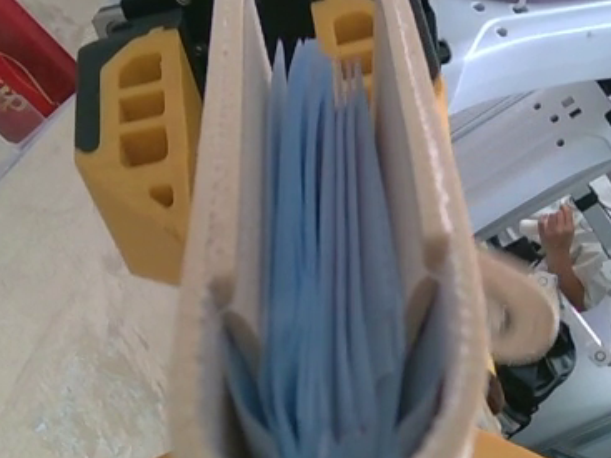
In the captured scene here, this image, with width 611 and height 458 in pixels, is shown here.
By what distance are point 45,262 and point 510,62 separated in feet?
0.992

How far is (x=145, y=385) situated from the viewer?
1.414 feet

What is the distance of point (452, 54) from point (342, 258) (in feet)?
0.892

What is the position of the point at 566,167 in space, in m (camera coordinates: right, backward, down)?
(0.190, -0.461, -0.045)

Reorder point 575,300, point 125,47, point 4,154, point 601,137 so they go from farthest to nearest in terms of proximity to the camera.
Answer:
point 575,300 > point 601,137 > point 4,154 > point 125,47

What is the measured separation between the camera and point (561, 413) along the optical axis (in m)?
3.141

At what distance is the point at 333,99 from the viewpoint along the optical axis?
0.080 meters

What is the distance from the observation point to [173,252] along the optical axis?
13.3 cm

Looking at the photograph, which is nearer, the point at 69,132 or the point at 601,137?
the point at 601,137

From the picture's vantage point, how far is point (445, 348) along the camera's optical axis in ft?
0.172

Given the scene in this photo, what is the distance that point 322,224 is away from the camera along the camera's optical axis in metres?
0.067

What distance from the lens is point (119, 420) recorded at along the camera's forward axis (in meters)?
0.397

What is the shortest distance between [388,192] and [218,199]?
20 mm

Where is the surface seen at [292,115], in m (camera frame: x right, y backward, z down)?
(-0.002, -0.078, -0.014)

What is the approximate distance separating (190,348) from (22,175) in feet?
1.394

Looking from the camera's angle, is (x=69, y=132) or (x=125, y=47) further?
(x=69, y=132)

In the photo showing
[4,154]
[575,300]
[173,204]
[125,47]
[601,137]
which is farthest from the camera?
[575,300]

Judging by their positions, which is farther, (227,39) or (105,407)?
(105,407)

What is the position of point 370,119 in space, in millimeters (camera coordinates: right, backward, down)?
(8, -79, -14)

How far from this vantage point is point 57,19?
0.569 metres

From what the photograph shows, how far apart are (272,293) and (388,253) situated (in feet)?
0.041

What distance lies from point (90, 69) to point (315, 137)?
0.335 ft

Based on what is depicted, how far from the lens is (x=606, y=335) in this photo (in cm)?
141.4
